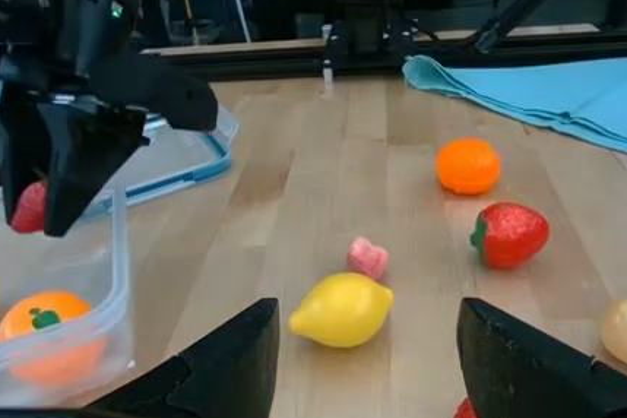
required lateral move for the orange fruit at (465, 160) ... right
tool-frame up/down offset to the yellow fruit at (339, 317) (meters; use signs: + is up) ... -0.076
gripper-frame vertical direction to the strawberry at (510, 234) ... down
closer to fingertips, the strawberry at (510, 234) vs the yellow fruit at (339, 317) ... yellow fruit
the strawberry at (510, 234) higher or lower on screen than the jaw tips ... higher
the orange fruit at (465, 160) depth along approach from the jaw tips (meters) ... 0.293
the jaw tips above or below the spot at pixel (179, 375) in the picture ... above
